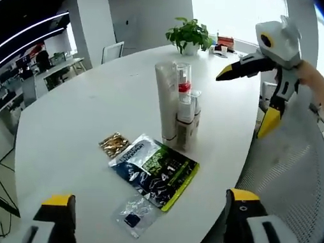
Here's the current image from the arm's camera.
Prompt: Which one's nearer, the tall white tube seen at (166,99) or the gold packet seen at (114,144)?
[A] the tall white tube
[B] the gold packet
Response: [A]

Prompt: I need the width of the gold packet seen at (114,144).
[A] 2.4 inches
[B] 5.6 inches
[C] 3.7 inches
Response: [A]

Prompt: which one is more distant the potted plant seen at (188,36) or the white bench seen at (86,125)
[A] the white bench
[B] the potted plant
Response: [B]

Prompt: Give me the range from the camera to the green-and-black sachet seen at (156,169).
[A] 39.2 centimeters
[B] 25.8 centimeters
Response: [B]

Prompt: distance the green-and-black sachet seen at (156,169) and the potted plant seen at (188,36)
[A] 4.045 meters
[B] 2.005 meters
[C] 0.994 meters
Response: [C]

